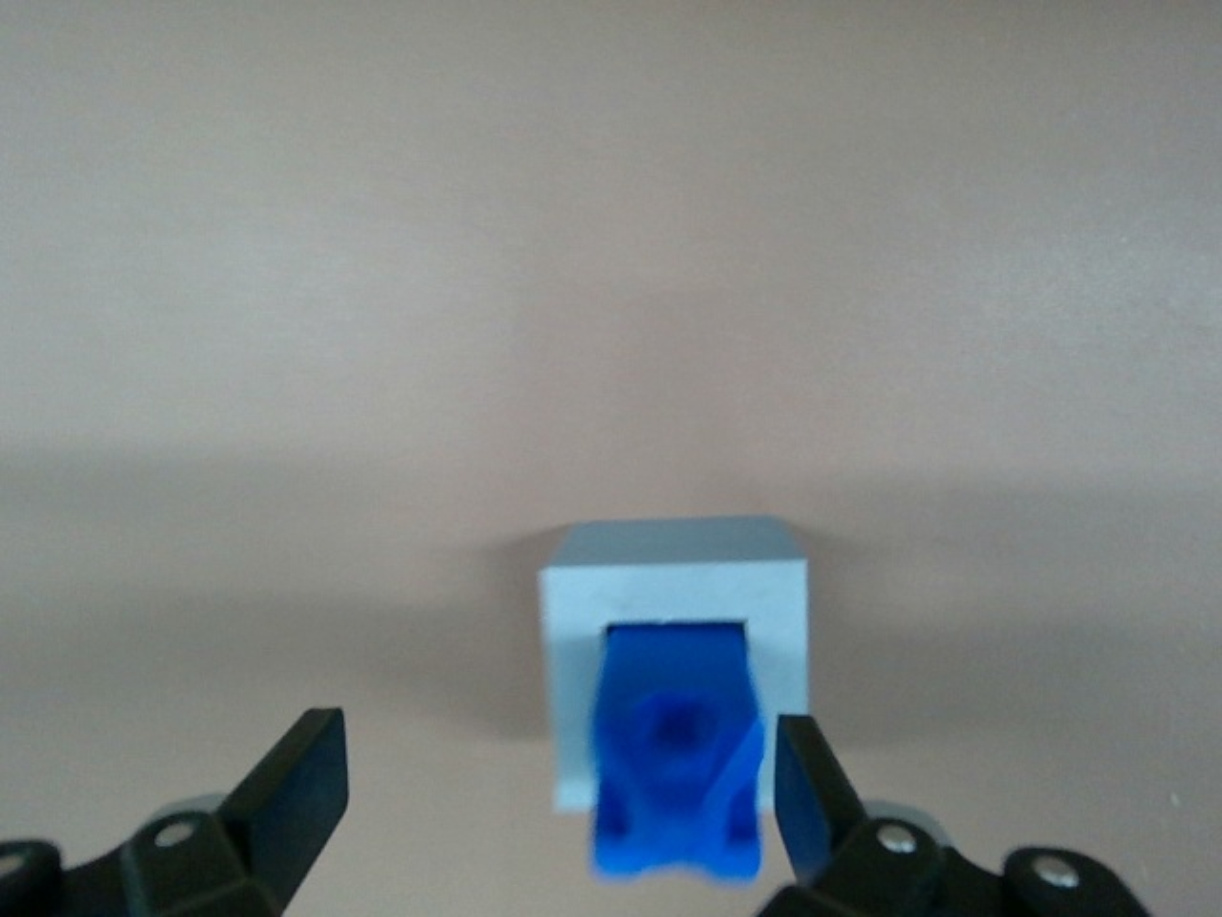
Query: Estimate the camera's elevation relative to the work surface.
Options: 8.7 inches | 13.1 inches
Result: 13.1 inches
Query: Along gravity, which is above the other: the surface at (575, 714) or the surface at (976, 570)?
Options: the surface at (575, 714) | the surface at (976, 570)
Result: the surface at (575, 714)
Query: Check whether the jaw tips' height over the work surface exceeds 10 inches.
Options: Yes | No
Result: No
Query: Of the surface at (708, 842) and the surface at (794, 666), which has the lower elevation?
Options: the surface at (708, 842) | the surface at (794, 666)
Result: the surface at (794, 666)
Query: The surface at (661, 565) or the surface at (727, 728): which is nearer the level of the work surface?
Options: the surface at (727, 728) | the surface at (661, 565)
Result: the surface at (661, 565)
